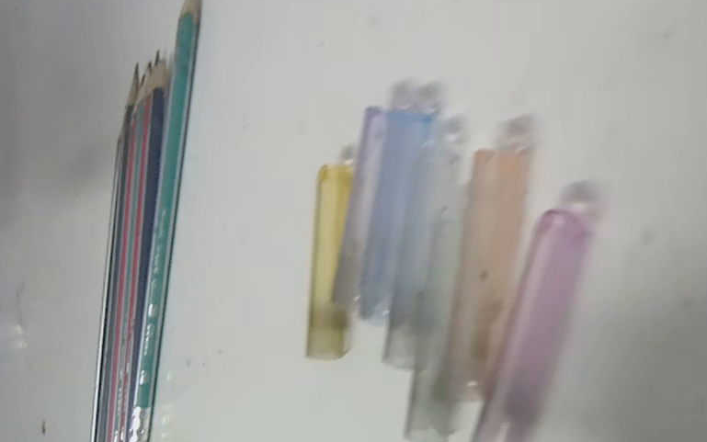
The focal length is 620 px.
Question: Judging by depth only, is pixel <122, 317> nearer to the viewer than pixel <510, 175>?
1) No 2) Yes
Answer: 1

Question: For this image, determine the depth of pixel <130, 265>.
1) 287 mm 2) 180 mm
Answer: 1

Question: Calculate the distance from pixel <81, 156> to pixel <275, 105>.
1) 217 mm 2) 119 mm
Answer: 1

